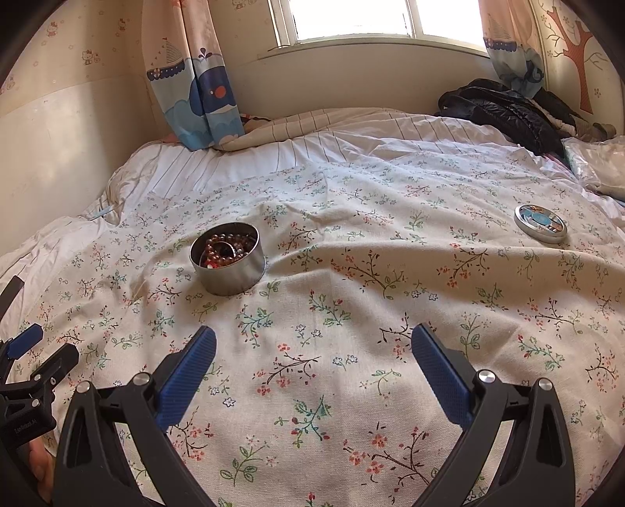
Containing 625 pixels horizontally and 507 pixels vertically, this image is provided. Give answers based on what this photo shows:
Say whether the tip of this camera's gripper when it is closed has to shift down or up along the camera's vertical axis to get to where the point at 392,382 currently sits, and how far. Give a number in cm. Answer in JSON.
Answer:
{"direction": "down", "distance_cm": 5.2}

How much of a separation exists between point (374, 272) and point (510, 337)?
0.159m

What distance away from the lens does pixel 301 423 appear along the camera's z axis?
144mm

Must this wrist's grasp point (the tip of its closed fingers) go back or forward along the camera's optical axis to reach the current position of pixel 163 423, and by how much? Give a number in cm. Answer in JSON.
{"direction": "back", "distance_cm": 7.7}

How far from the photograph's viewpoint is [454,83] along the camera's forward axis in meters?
0.776

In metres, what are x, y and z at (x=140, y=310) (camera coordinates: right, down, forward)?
(-0.245, 0.068, 0.271)

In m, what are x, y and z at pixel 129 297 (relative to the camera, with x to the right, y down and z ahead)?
(-0.328, 0.063, 0.330)

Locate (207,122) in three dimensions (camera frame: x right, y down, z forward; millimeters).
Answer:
(-452, -594, 823)

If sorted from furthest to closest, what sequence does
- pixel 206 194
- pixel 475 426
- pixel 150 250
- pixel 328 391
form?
pixel 206 194 → pixel 150 250 → pixel 328 391 → pixel 475 426

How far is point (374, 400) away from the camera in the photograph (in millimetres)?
144

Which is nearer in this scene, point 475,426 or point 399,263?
point 475,426

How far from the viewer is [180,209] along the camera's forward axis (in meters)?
0.519

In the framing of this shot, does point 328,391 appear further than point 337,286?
No

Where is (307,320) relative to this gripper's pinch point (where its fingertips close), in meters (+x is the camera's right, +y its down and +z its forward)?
(-0.008, 0.023, 0.108)

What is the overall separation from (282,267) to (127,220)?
0.544m

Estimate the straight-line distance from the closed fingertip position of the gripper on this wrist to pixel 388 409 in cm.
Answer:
8.2

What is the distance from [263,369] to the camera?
192 mm

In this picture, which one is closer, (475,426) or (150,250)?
(475,426)

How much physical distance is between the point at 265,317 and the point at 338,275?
9.1 centimetres

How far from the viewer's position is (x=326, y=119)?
2.644 feet

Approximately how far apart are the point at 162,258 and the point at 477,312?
448mm

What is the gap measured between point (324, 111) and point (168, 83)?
2.311 feet

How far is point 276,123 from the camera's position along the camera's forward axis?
87.7cm

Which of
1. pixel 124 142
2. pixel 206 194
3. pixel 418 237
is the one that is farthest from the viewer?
pixel 124 142

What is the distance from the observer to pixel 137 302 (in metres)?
0.277

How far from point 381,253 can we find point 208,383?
0.217 meters

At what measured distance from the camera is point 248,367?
7.86 inches
